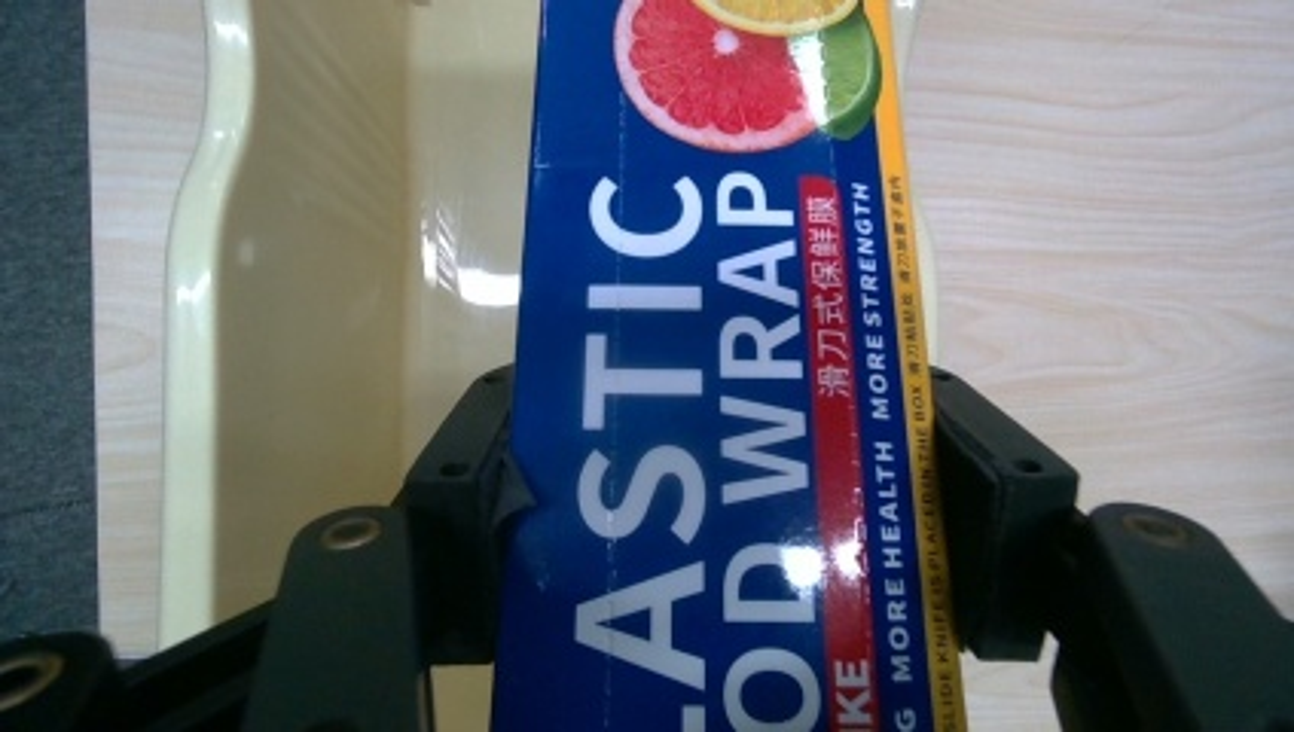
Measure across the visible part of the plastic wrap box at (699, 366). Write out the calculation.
Physical size ≈ 5.4 cm
Endpoints: (517, 366), (929, 366)
Apparent size = 929 − 517 = 412 px
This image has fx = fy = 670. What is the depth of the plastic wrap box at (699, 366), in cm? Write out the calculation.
Distance from the camera = focal length × physical size / apparent size = 670 × 5.4 / 412 = 8.8 cm
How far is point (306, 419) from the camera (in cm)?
18.2
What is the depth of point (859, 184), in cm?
9.3
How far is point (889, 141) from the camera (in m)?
0.095
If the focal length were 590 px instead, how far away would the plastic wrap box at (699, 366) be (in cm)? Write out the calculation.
Distance from the camera = focal length × physical size / apparent size = 590 × 5.4 / 412 = 7.7 cm
